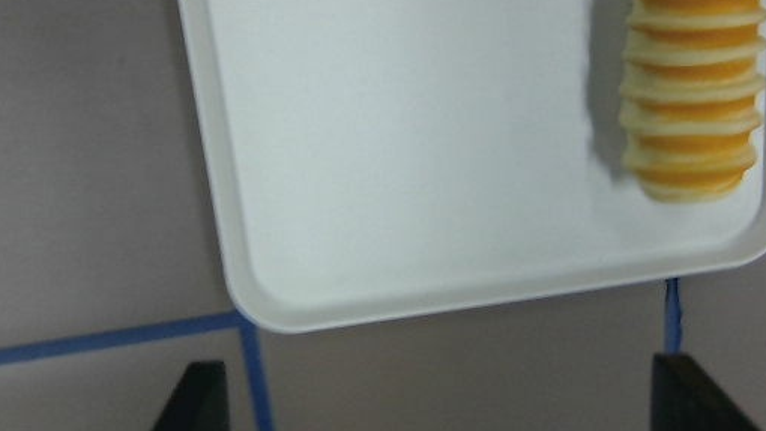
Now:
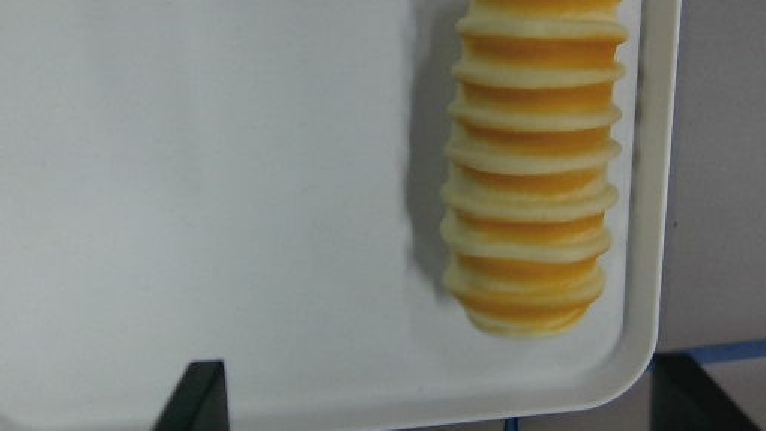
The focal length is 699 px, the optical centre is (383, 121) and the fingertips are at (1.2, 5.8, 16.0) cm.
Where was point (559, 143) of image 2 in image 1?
[725, 38]
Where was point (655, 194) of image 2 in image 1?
out of view
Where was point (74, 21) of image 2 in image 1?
out of view
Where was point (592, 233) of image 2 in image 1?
[749, 110]
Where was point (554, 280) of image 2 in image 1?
[722, 149]
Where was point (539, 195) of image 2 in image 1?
[709, 81]
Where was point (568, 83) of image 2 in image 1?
out of view
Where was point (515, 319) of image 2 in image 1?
[689, 185]
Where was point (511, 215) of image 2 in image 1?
[688, 98]
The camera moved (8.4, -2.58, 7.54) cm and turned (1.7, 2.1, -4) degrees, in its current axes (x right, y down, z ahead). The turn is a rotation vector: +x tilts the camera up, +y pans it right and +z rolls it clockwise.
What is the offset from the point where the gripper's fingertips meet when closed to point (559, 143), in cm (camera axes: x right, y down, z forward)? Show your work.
In image 1: (725, 38)
Lens distortion: small
Without the rotation = (725, 38) rotated by (-1.7, -2.1, 4) degrees = (697, 83)
Disparity in x = 697 - 559 = 138 px
Pixels from centre = 697 - 383 = 314 px
Depth = (focal length * move right - pixels from centre * move ahead) / disparity = (699 * 8.4 - 314 * 7.54) / 138 = (5871.6 - 2367.56) / 138 = 3504.04 / 138 = 25.4 cm
Right of the camera = (x - centre x) * depth / focal length = (559 - 383) * 25.4 / 699 = 6.4 cm
Down from the camera = (y - centre y) * depth / focal length = (143 - 121) * 25.4 / 699 = 0.8 cm
From the fingertips = (right, down, depth) - fingertips = (6.4, 0.8, 25.4) - (1.2, 5.8, 16.0) = (5.2, -5.0, 9.4) cm
Is that point where the fingertips would close? no
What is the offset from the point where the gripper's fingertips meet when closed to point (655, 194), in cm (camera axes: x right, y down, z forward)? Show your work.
In image 1: out of view, so can't triangulate
Estimated depth: about 29.7 cm
Right of the camera = (x - centre x) * depth / focal length = (655 - 383) * 29.7 / 699 = 11.6 cm
Down from the camera = (y - centre y) * depth / focal length = (194 - 121) * 29.7 / 699 = 3.1 cm
From the fingertips = (right, down, depth) - fingertips = (11.6, 3.1, 29.7) - (1.2, 5.8, 16.0) = (10.4, -2.7, 13.7) cm
Is that point where the fingertips would close? no
